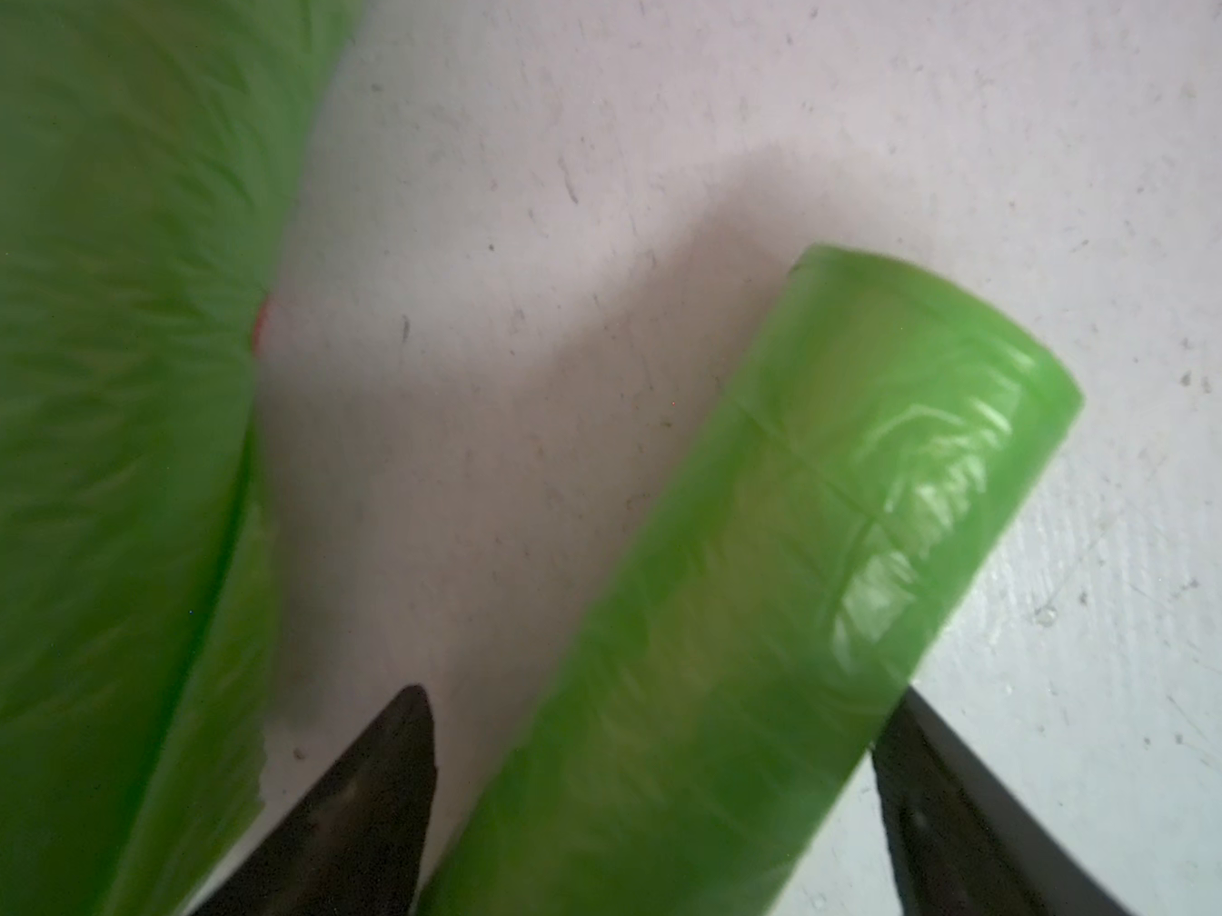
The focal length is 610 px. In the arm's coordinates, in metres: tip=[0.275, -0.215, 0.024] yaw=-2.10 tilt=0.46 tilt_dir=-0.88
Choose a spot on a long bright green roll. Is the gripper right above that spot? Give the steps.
Long bright green roll: pixel (879, 439)
Where the gripper would land: (650, 723)
Error right in the picture ≈ 0.021 m
Error up in the picture ≈ 0.045 m
Picture right, in the arm's axes = (cos(yaw), sin(yaw)) = (cos(-2.10), sin(-2.10)) = (-0.505, -0.863)
Picture up, in the arm's axes = (-sin(yaw), cos(yaw)) = (0.863, -0.505)
Move = error right × picture right + error up × picture up = 0.021 × (-0.505, -0.863) + 0.045 × (0.863, -0.505) = (0.028, -0.041) m
Goal = tip + move = (0.275, -0.215) + (0.028, -0.041) = (0.303, -0.256) m
Length of the move = √(0.028² + (-0.041)²) = 0.050 m
Lined up (within 0.02 m)? 0.050 ≥ 0.02, so no
